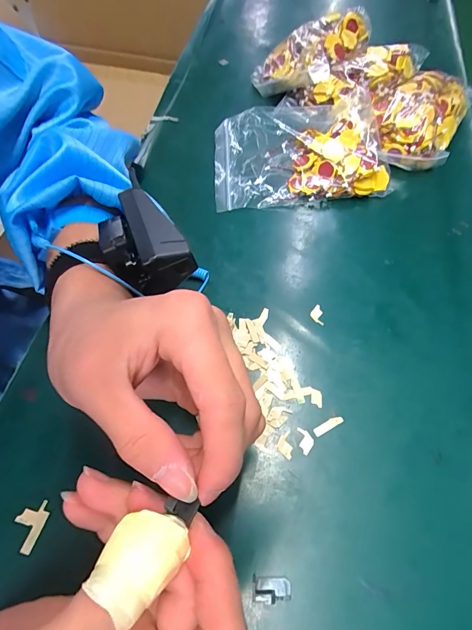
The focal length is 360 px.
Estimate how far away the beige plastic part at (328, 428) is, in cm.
24.7
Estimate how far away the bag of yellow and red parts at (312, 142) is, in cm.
35.8
